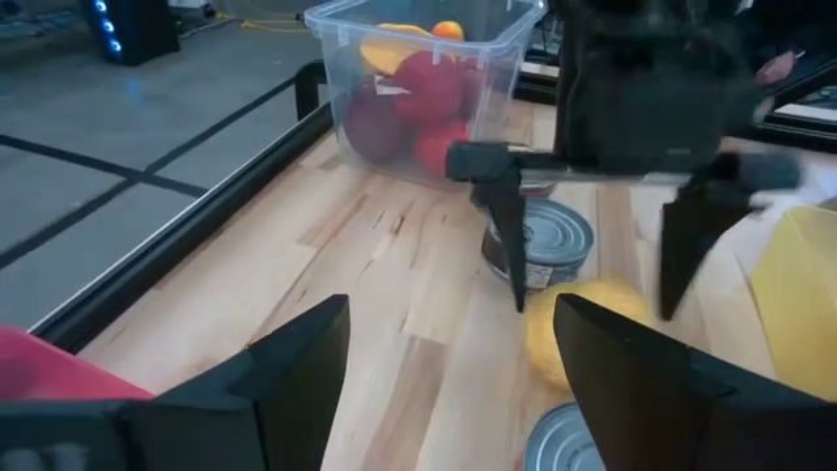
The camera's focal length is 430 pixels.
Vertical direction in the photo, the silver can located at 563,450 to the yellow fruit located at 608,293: up.
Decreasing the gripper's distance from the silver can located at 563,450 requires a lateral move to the right.
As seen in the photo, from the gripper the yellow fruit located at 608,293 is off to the right.
